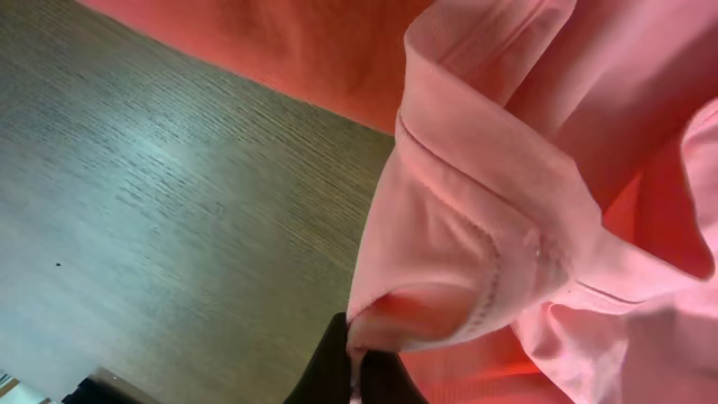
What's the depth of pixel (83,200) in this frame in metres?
About 0.202 m.
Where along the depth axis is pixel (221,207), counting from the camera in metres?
About 0.183 m.
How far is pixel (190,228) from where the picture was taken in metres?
About 0.193 m.
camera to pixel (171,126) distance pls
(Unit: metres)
About 0.170 m.
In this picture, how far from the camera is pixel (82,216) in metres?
About 0.207 m.
